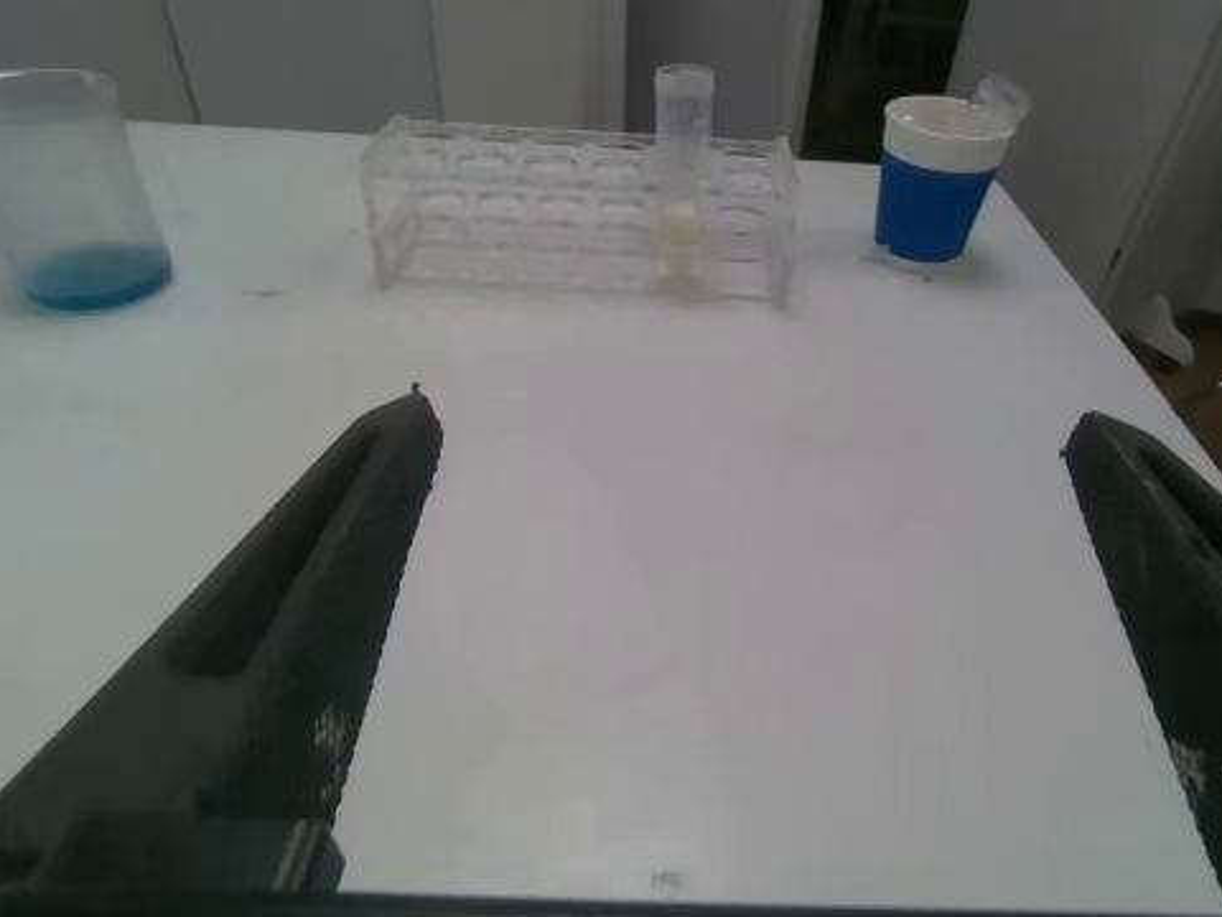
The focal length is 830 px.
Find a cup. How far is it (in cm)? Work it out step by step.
Pixel: (31, 123)
Endpoints: (11, 71), (86, 309)
Span in pixels = √((86 − 11)² + (309 − 71)²) = 250 px
True span ≈ 12.2 cm
Distance = focal length × true span ÷ span in pixels = 830 × 12.2 ÷ 250 = 40.5 cm
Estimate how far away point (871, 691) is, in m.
0.290
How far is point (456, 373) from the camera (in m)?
0.418
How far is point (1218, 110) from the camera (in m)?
1.465
